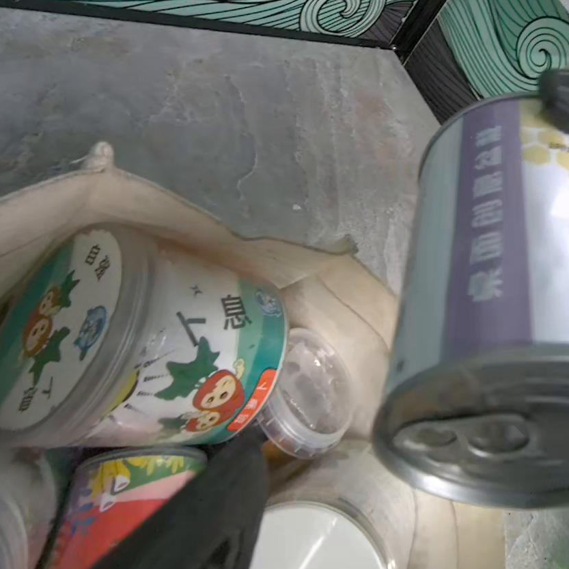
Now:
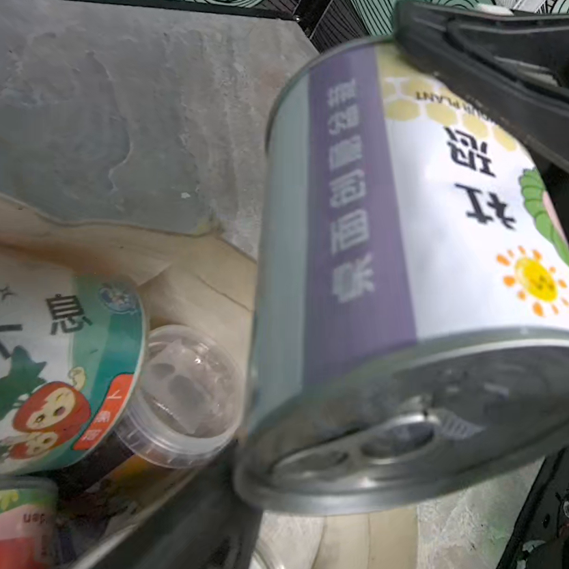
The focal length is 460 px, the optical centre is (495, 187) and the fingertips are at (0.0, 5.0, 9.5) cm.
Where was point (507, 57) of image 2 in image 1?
out of view
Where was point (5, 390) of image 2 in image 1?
[191, 372]
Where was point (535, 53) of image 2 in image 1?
out of view
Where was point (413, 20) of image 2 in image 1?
[559, 89]
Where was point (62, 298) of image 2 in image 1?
[231, 298]
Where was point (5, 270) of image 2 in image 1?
[194, 271]
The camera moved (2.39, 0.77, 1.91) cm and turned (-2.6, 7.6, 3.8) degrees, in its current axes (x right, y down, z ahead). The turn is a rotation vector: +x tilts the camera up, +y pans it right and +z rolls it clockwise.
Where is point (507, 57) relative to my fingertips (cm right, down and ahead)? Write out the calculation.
Same point in image 1: out of view, so can't triangulate
Depth ≈ 13.3 cm
Right of the camera ≈ 0.4 cm
Down from the camera ≈ -3.5 cm
From the fingertips = (right, down, depth) − fingertips = (0.4, -3.5, 13.3) − (0.0, 5.0, 9.5) = (0.4, -8.5, 3.8) cm
Between the fingers? no
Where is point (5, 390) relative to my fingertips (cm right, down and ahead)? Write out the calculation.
Same point in image 1: (191, 372)
Lens distortion: small
Without the rotation = (191, 372) rotated by (2.6, -7.6, -3.8) degrees = (116, 389)
Parallax in x = 116 − 5 = 111 px
Pixels from centre = 116 − 495 = -379 px
Depth = (focal length × move right − pixels from centre × move ahead) ÷ parallax = (460 × 2.39 − (-379) × 1.91) ÷ 111 = (1099.4 − (-723.89)) ÷ 111 = 1823.29 ÷ 111 = 16.4 cm
Right of the camera ≈ -17.6 cm
Down from the camera ≈ 6.8 cm
From the fingertips = (right, down, depth) − fingertips = (-17.6, 6.8, 16.4) − (0.0, 5.0, 9.5) = (-17.6, 1.8, 6.9) cm
Between the fingers? no
